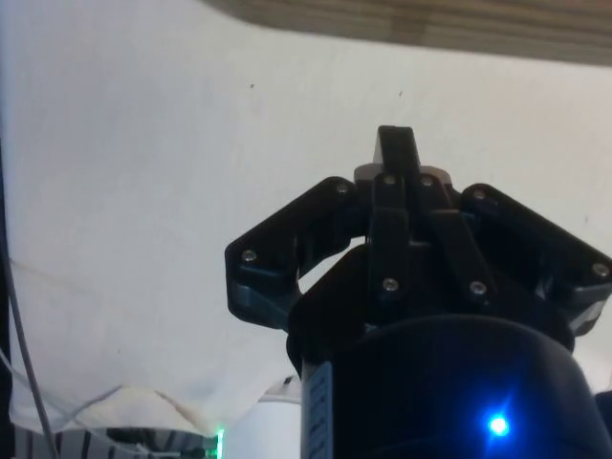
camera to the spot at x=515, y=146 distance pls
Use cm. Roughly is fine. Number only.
50
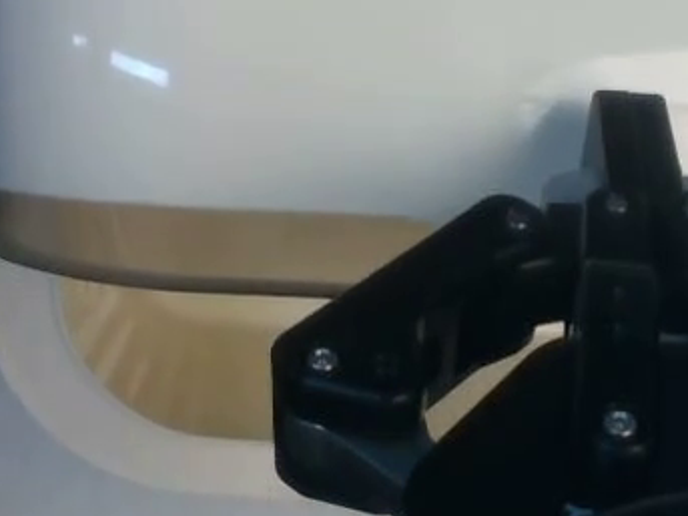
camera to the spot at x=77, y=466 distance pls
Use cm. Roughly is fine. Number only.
56
